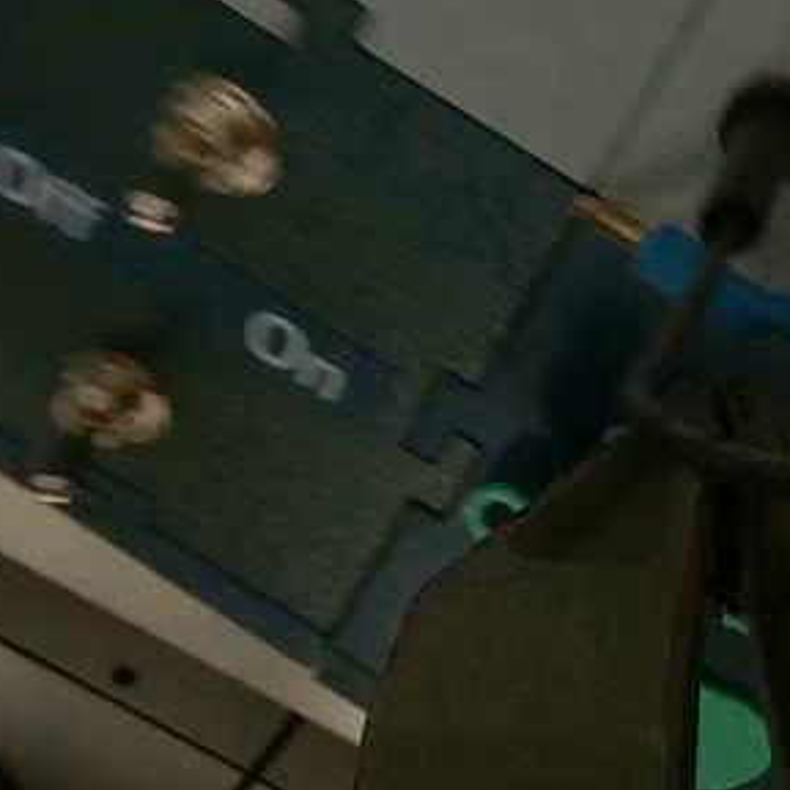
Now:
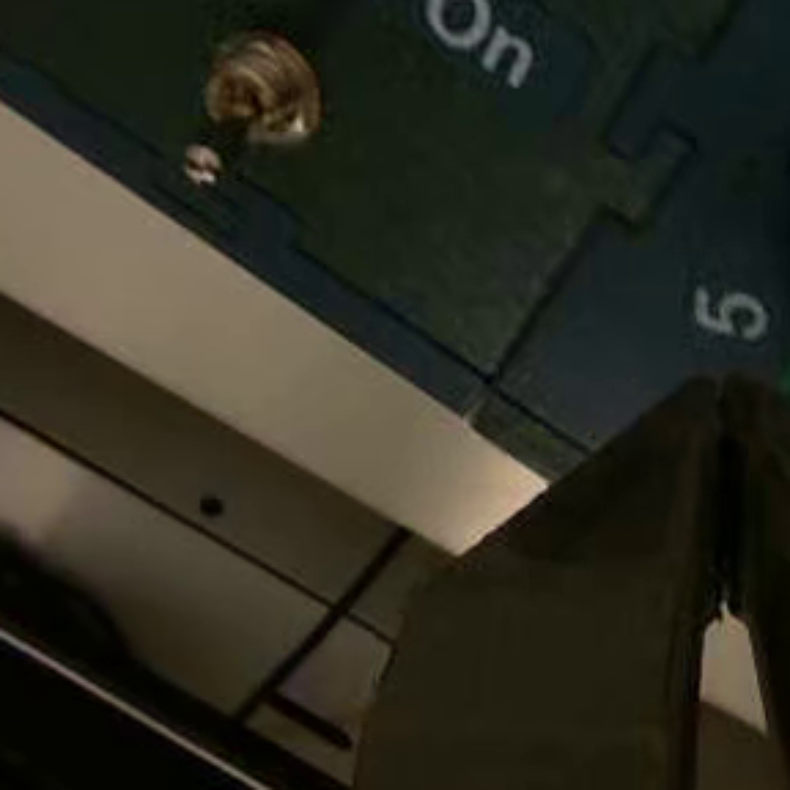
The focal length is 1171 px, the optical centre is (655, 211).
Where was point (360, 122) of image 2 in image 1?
[199, 424]
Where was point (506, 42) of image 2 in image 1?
[317, 364]
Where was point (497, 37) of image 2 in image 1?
[309, 360]
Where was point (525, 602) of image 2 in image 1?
on the gripper
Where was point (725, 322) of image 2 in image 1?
hidden
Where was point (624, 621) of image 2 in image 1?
on the gripper
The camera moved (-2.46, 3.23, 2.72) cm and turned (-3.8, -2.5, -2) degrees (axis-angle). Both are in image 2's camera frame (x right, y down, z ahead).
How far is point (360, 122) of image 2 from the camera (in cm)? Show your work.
Same point in image 1: (199, 424)
Lens distortion: small
With the camera's turn undone = (199, 424) rotated by (3.8, 2.5, 2) degrees = (255, 327)
Disparity in y = 327 - 122 = 205 px
Pixels from centre = 327 - 211 = 116 px
Depth = (focal length × move down - pixels from centre × move ahead) / disparity = (1171 × 3.23 - 116 × 2.72) / 205 = (3782.33 - 315.52) / 205 = 3466.81 / 205 = 16.9 cm
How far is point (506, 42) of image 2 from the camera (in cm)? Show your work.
Same point in image 1: (317, 364)
Lens distortion: small
With the camera's turn undone = (317, 364) rotated by (3.8, 2.5, 2) degrees = (370, 274)
Disparity in y = 274 - 42 = 232 px
Pixels from centre = 274 - 211 = 63 px
Depth = (focal length × move down - pixels from centre × move ahead) / disparity = (1171 × 3.23 - 63 × 2.72) / 232 = (3782.33 - 171.36) / 232 = 3610.97 / 232 = 15.6 cm
